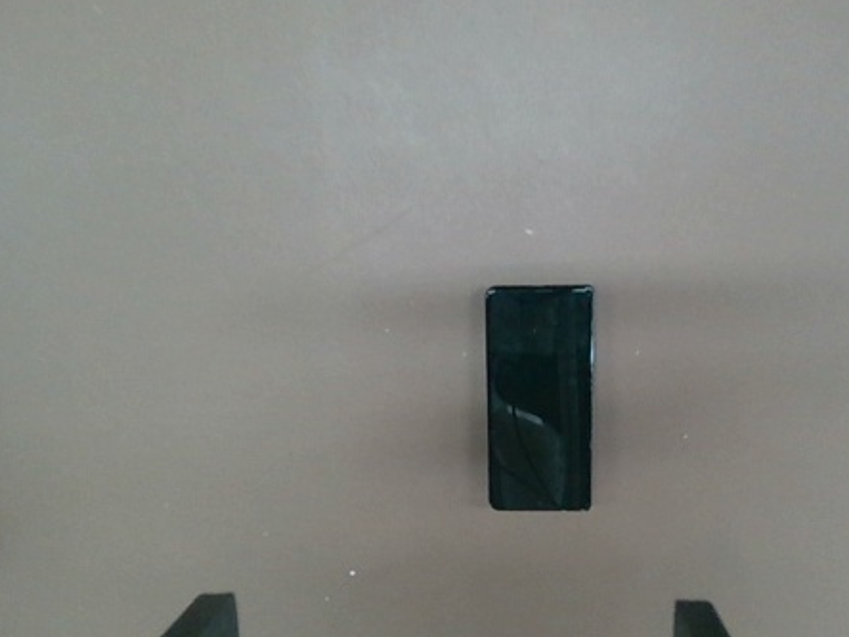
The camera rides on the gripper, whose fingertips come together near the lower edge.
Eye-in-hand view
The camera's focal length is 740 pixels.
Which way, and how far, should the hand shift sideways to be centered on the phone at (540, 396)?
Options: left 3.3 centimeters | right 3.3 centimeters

right 3.3 centimeters

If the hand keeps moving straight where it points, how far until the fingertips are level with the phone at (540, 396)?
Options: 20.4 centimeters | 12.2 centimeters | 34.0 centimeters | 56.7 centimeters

34.0 centimeters

